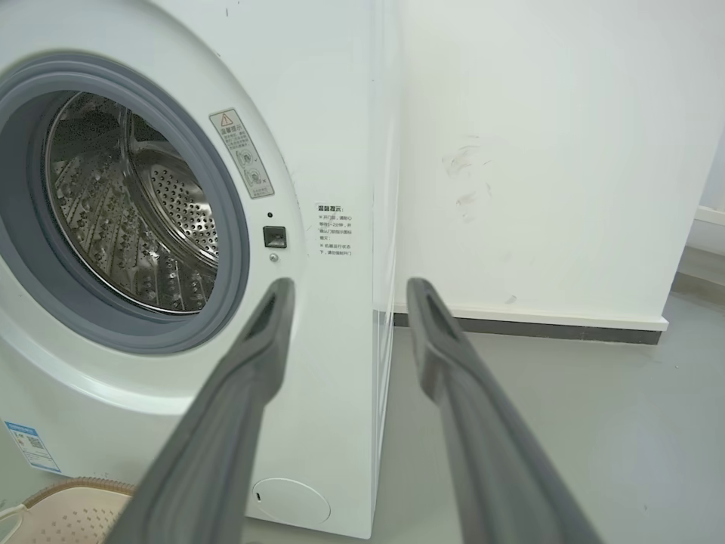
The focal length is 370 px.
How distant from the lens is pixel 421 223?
95.3 centimetres

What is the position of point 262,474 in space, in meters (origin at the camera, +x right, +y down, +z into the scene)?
(-0.139, 0.280, 0.508)

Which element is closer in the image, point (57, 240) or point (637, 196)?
point (57, 240)

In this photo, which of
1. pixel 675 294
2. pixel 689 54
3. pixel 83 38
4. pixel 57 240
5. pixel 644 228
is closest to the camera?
pixel 83 38

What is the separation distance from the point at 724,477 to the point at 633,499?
18.5 centimetres

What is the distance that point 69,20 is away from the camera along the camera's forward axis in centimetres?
30.5

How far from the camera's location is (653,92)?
765 millimetres

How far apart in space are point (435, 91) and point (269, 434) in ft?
2.492

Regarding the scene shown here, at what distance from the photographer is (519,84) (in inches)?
31.35

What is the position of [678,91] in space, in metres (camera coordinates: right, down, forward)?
(0.647, -0.369, 0.758)

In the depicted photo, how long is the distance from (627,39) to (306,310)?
849 millimetres

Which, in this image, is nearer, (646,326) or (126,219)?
(126,219)

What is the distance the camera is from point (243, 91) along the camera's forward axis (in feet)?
0.986

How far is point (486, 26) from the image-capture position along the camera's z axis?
0.762 meters

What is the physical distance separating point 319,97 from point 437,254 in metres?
0.731

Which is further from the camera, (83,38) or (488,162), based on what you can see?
(488,162)

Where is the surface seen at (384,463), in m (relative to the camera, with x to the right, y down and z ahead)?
(0.040, 0.349, 0.682)

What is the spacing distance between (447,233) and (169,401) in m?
0.717

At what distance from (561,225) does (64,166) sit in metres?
1.019

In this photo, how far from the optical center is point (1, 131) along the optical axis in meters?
0.365

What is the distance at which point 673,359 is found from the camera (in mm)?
927

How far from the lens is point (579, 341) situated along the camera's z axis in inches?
39.33

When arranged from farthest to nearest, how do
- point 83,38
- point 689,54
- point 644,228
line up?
point 644,228, point 689,54, point 83,38
